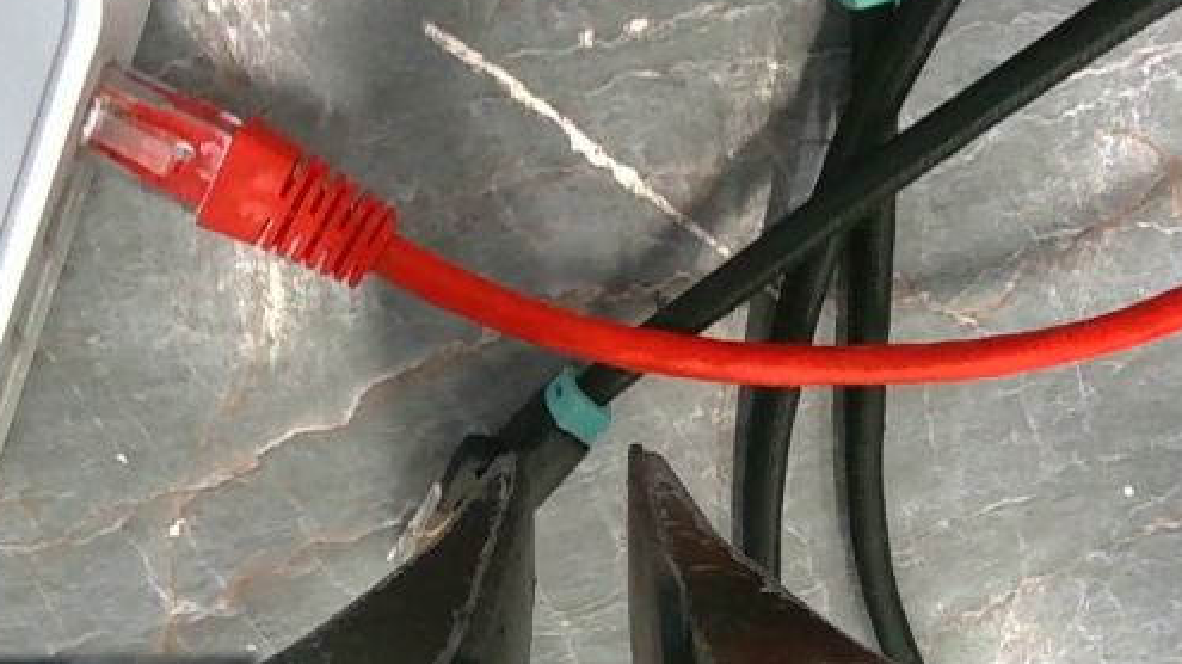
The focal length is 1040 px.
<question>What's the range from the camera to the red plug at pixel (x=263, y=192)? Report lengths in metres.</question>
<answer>0.118 metres.</answer>
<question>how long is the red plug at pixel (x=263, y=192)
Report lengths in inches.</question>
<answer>1.4 inches.</answer>
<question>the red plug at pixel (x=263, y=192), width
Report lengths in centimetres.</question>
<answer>1.3 centimetres.</answer>
